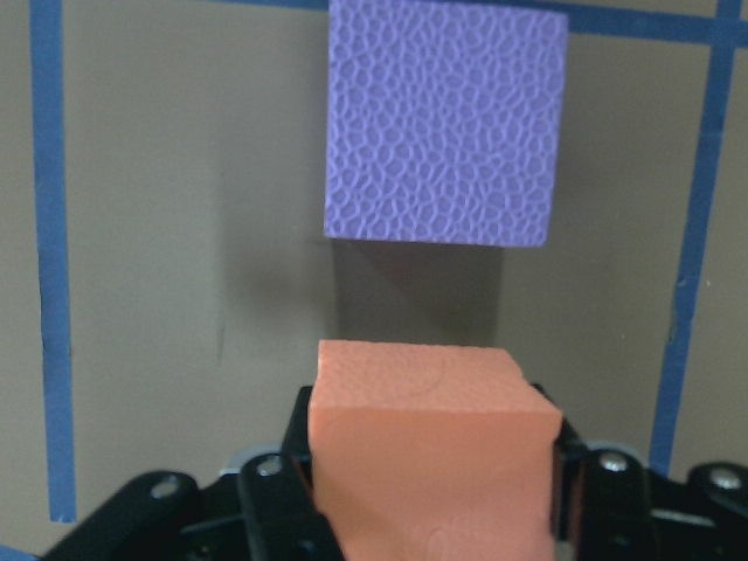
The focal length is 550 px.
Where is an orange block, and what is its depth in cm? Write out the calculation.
Location: (433, 437)
Edges: (311, 448), (551, 461)
Apparent size = sqrt((551 - 311)^2 + (461 - 448)^2) = 240 px
True size: about 5.1 cm
Distance from the camera = focal length * true size / apparent size = 550 * 5.1 / 240 = 11.7 cm
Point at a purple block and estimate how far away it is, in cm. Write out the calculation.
Location: (448, 90)
Edges: (329, 117), (558, 127)
Apparent size = sqrt((558 - 329)^2 + (127 - 117)^2) = 229 px
True size: about 5.6 cm
Distance from the camera = focal length * true size / apparent size = 550 * 5.6 / 229 = 13.4 cm
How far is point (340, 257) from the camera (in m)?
0.201
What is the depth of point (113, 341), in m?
0.198
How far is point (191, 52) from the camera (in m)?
0.185
